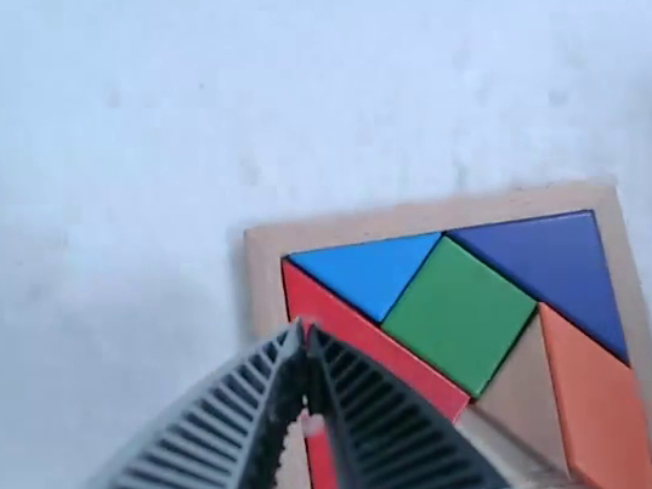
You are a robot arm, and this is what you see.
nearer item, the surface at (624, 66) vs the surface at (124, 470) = the surface at (124, 470)
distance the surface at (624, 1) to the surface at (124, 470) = 212 mm
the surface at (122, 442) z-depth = 156 mm
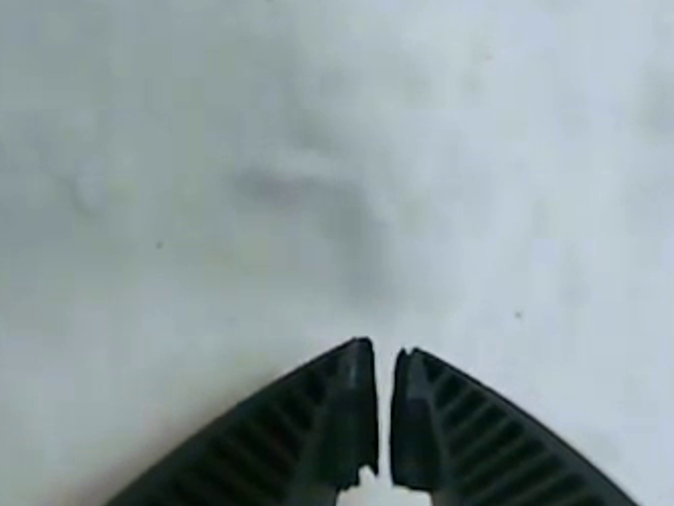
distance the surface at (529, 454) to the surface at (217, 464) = 35 mm
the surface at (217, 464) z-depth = 103 mm
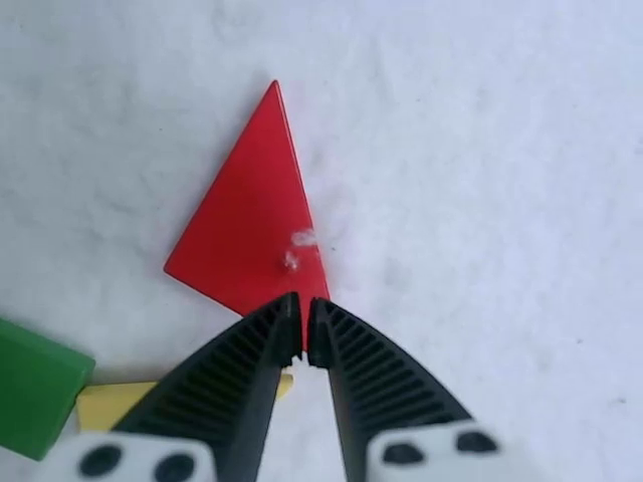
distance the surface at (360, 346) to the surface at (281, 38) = 94 mm
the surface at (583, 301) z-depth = 152 mm
